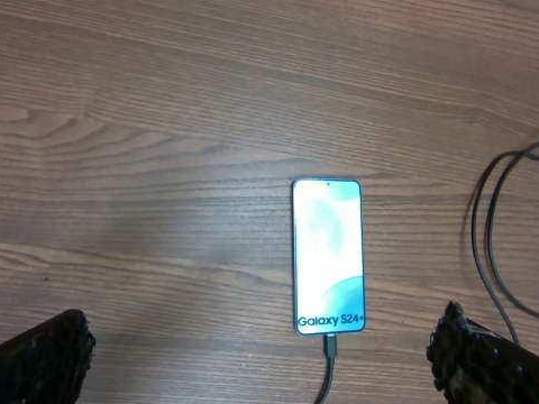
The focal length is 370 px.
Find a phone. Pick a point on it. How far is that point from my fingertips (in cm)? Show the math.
Where the fingertips would meet: at (264, 331), depth: about 9.5 cm
Phone: at (330, 304), depth: about 36.8 cm
Ahead = object depth - fingertip depth = 36.8 - 9.5 = 27.3 cm
Right of the fingertips: about 6.4 cm
Down from the fingertips: about 6.9 cm
Total distance = sqrt(ahead^2 + right^2 + down^2) = sqrt(27.3^2 + 6.4^2 + 6.9^2) = 28.9 cm
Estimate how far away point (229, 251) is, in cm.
36.0
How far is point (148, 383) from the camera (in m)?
0.331
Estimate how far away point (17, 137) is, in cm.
32.8
